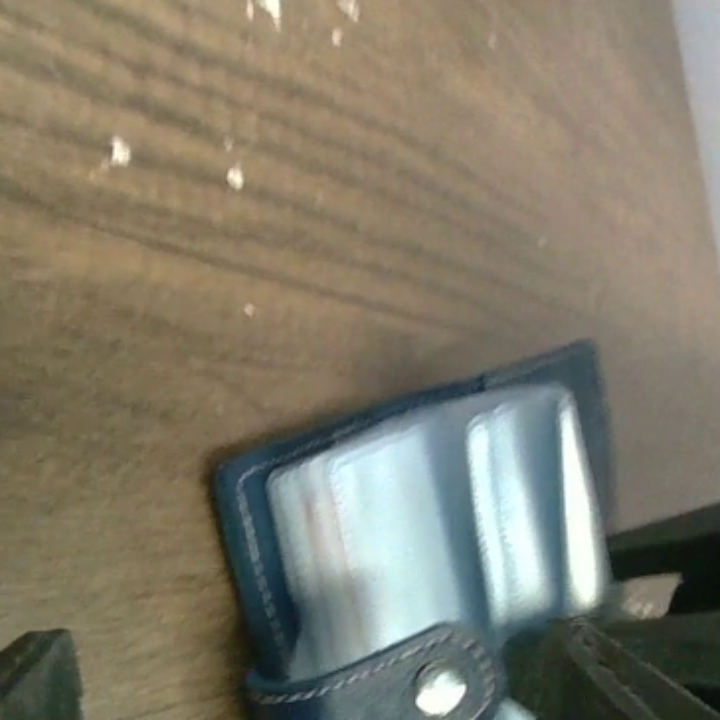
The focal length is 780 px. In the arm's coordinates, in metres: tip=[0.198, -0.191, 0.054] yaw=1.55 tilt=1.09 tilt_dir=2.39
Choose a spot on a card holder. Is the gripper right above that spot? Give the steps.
Card holder: pixel (400, 535)
Going straight down, the gripper lands at: (75, 663)
Offset right in the image ≈ 0.068 m
Offset up in the image ≈ 0.024 m
Image right, in the arm's axes = (cos(yaw), sin(yaw)) = (cos(1.55), sin(1.55)) = (0.021, 1.000)
Image up, in the arm's axes = (-sin(yaw), cos(yaw)) = (-1.000, 0.021)
Move = offset right × image right + offset up × image up = 0.068 × (0.021, 1.000) + 0.024 × (-1.000, 0.021) = (-0.023, 0.069) m
New position = tip + move = (0.198, -0.191) + (-0.023, 0.069) = (0.175, -0.122) m
Distance to move = √((-0.023)² + 0.069²) = 0.073 m
Lined up (within 0.02 m)? 0.073 ≥ 0.02, so no
